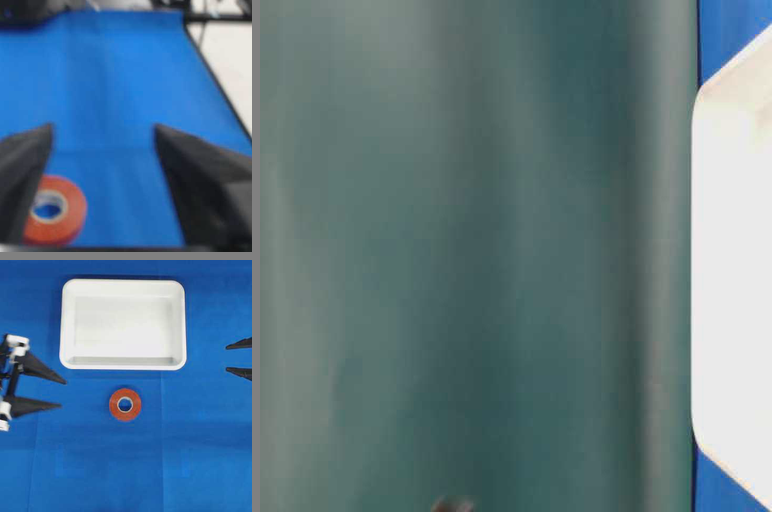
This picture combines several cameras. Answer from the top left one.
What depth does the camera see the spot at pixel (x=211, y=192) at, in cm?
9.9 centimeters, roughly.
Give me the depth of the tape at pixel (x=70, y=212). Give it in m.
It's 0.370 meters away.
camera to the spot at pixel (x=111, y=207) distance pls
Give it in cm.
Roughly 41.1 centimeters.
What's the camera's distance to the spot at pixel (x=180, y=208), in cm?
The camera is 13.4 centimeters from the spot at pixel (x=180, y=208).
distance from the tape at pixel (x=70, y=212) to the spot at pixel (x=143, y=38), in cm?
Approximately 39.2 centimeters.
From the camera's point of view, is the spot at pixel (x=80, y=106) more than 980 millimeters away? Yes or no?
No.
